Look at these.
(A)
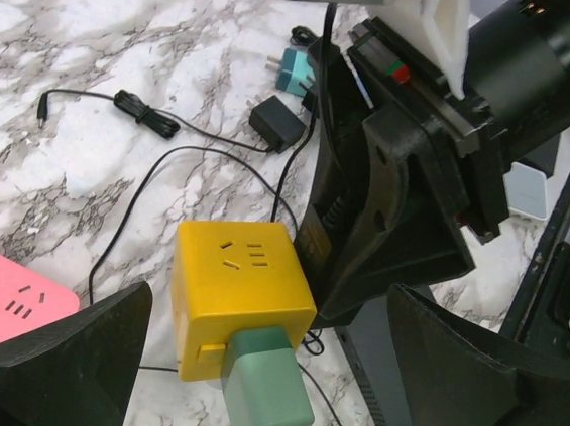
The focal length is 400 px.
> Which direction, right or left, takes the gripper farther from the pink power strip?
right
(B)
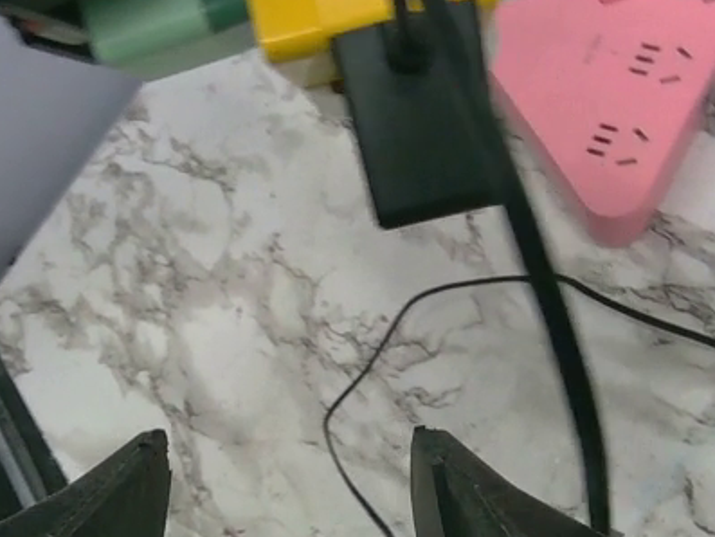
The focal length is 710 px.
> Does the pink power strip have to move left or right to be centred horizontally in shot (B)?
left
